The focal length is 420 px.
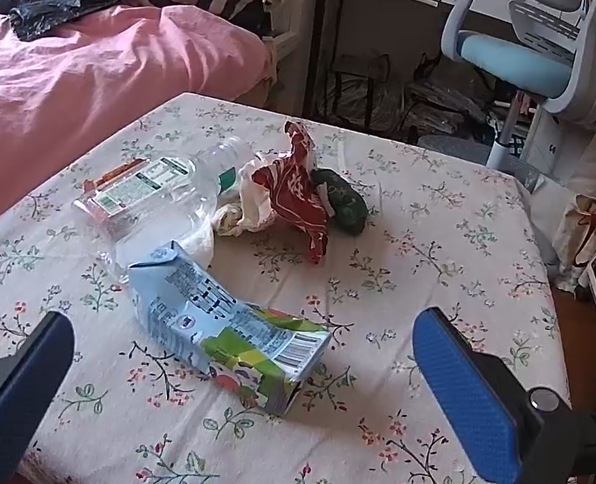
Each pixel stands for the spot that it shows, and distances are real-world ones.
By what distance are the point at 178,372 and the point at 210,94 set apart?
1.740 ft

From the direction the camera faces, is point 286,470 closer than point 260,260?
Yes

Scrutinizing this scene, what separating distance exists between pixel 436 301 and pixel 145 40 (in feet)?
2.018

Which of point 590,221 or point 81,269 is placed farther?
point 590,221

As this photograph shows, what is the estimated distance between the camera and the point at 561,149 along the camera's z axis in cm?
99.2

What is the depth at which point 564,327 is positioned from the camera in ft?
2.954

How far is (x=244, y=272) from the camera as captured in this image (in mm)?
316

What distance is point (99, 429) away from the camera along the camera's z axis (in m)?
0.194

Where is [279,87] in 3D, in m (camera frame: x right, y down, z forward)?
(-0.051, -0.492, 1.267)

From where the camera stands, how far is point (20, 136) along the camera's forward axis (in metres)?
0.357

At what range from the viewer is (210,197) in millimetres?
329

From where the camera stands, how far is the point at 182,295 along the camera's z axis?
23.7 centimetres

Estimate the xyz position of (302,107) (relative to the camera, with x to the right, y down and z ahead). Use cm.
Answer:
(2.4, -48.3, 144.6)

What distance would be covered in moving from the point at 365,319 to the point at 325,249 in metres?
0.067

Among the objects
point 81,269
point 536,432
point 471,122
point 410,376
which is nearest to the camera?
point 536,432

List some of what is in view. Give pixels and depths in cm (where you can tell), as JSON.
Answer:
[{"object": "light blue drink carton", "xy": [235, 326], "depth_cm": 22.9}, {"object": "desk chair", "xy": [548, 22], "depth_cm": 65.7}, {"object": "red wrapper", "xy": [298, 199], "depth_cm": 34.8}, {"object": "floral cloth", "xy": [377, 455], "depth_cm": 21.2}, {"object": "clear plastic bottle", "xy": [161, 191]}]

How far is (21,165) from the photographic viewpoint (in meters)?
0.348

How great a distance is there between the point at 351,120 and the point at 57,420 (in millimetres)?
1517
